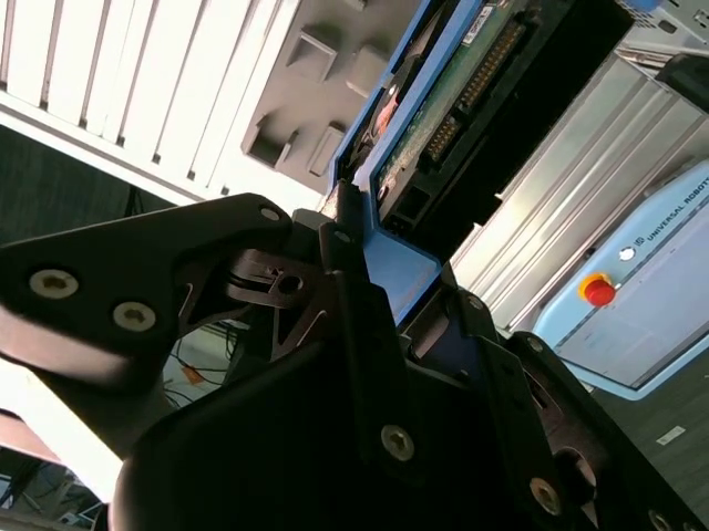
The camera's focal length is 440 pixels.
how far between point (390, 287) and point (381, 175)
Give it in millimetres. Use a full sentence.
Measured in 3D, the distance from point (390, 287) to point (381, 175) is 44 millimeters.
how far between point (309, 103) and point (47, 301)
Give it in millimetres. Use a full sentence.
Measured in 3D, the distance from point (309, 103) to point (47, 301) is 400 millimeters.
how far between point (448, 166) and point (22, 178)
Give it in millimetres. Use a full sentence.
Measured in 3D, the distance from point (448, 166) to point (22, 178) is 1644 millimeters.
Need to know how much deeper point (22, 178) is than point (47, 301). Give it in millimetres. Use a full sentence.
Relative to point (47, 301), point (22, 178) is further back by 1294 millimeters.
